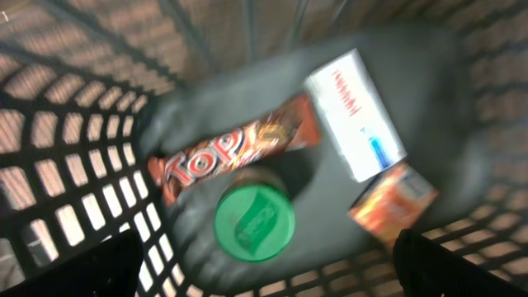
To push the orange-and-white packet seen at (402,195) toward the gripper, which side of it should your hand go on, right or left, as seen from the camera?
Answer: right
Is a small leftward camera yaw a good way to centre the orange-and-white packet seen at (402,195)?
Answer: no
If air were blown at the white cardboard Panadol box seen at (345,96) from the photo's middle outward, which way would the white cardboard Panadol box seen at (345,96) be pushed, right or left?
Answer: right
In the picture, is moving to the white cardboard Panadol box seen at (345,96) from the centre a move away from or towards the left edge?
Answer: away from
